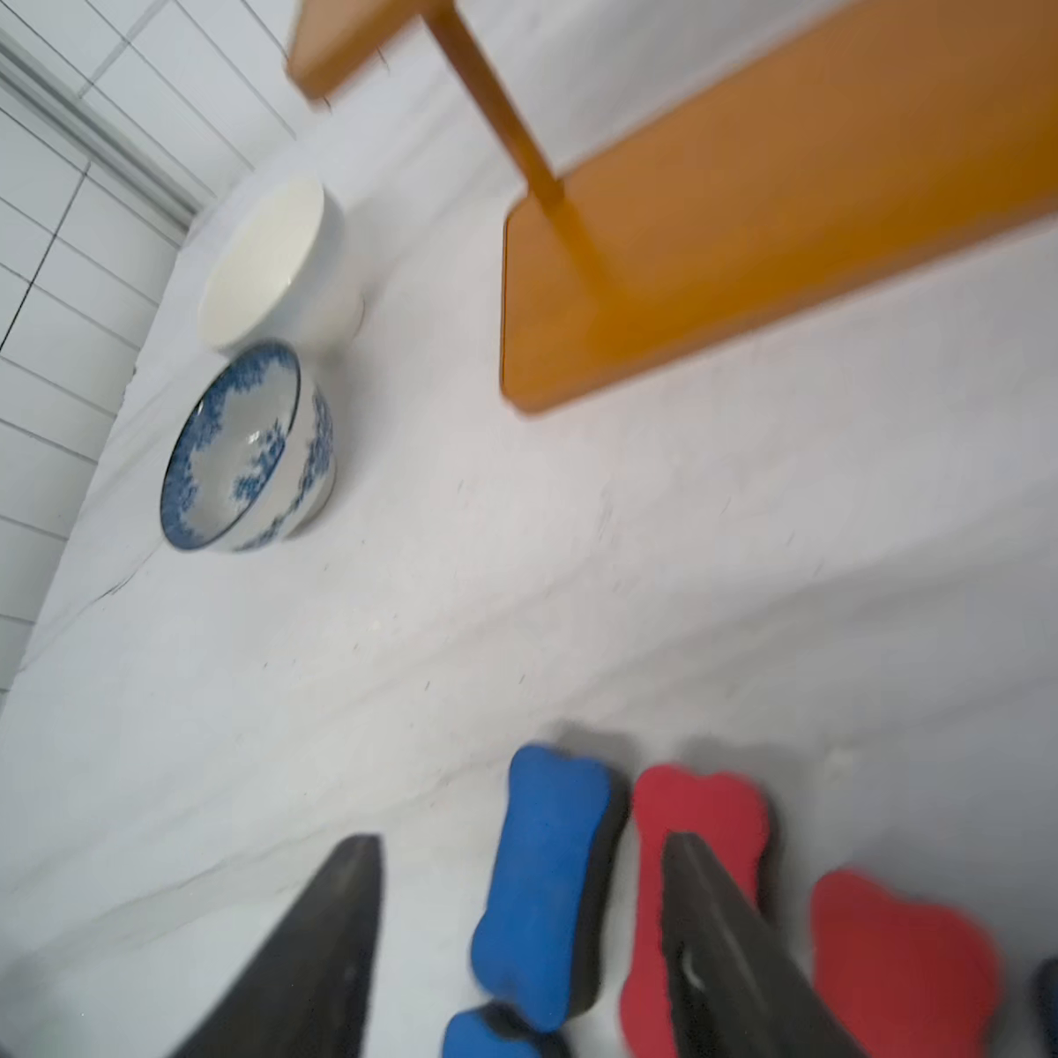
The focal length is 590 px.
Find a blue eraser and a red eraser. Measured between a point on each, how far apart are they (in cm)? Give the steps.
Blue eraser: pixel (569, 795), depth ≈ 18.9 cm
Red eraser: pixel (904, 960), depth ≈ 13.2 cm
Gap across the image ≈ 7.1 cm
Depth gap = 18.9 - 13.2 = 5.7 cm
Straight-line distance = sqrt(gap across the image^2 + depth gap^2) = sqrt(7.1^2 + 5.7^2) = 9.1 cm
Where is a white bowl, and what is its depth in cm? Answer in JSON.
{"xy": [269, 490], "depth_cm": 29.1}
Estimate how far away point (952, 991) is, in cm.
12.6
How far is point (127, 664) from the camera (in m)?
0.415
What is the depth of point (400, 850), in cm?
23.8
